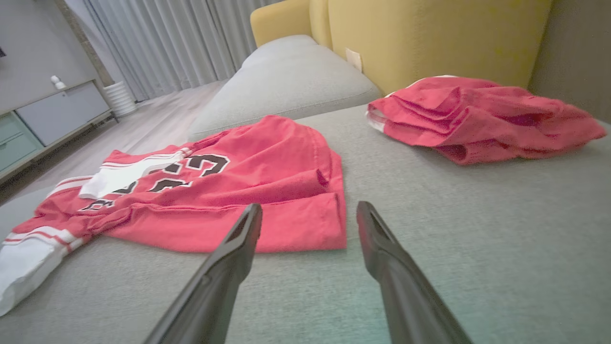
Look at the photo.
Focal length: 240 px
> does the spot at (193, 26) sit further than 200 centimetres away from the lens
Yes
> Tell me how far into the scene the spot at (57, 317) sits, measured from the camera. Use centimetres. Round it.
Roughly 17 centimetres from the viewpoint.
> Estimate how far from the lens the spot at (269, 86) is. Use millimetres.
I'd say 698 millimetres.
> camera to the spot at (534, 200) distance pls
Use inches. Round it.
About 7 inches from the camera.
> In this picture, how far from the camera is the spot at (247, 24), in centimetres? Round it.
I'd estimate 312 centimetres.
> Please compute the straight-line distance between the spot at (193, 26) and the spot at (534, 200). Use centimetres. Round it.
I get 399 centimetres.
